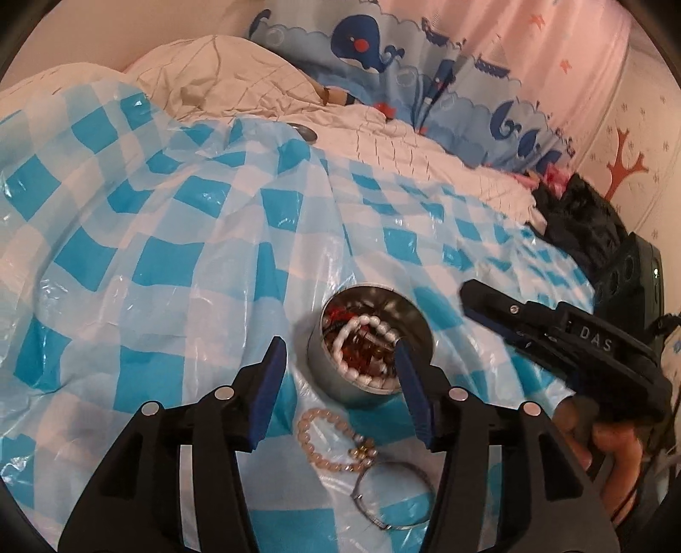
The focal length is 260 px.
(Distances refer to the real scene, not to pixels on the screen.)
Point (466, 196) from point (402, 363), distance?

~0.573 meters.

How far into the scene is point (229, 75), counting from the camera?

~0.536 meters.

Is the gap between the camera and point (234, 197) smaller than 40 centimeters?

Yes.

